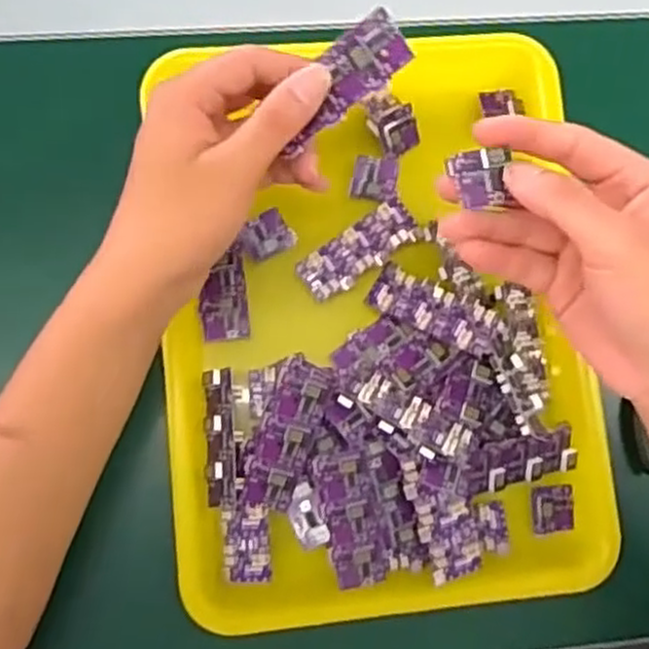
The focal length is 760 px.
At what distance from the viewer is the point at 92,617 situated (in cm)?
47.6

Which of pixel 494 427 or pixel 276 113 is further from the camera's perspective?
pixel 494 427

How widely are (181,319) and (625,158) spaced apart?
249mm

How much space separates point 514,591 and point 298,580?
12.7 centimetres

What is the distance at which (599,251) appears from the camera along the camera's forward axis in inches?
12.63

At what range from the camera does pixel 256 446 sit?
1.370 feet

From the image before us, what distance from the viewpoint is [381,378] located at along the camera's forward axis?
0.42 m

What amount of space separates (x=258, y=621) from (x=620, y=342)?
243 millimetres

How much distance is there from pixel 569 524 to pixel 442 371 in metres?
0.12

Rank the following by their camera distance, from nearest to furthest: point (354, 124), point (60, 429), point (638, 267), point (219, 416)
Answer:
point (638, 267)
point (60, 429)
point (219, 416)
point (354, 124)

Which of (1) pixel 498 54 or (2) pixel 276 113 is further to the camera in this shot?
(1) pixel 498 54

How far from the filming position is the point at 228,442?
0.42 m

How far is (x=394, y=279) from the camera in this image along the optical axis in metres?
0.46

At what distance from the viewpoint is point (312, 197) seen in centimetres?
47.1

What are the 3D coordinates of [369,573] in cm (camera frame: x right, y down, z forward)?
(2.6, 14.2, 42.7)

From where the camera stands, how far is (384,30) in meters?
0.35

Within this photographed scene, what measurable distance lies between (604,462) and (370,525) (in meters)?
0.14

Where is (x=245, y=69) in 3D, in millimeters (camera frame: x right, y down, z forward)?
(-37, -120, 360)

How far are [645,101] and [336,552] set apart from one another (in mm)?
387

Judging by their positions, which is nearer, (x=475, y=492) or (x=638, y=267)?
(x=638, y=267)

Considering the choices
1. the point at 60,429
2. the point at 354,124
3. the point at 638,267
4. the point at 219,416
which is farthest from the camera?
the point at 354,124

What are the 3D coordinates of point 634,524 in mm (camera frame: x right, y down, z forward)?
(197, 127, 479)

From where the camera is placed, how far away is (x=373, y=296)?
45.7 centimetres
